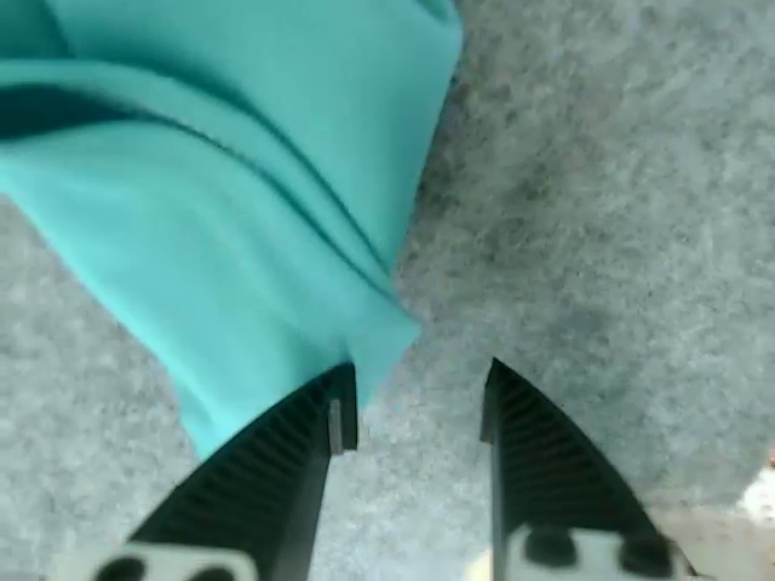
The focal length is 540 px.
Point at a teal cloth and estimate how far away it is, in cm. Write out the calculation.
Position in the image: (231, 206)
Opposite edges: (36, 228), (405, 228)
Span in the image = 405 - 36 = 369 px
True span: about 9.2 cm
Depth = focal length * true span / span in the image = 540 * 9.2 / 369 = 13.5 cm
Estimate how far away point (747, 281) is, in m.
0.168
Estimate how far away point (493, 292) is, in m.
0.163
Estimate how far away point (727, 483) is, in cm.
19.6
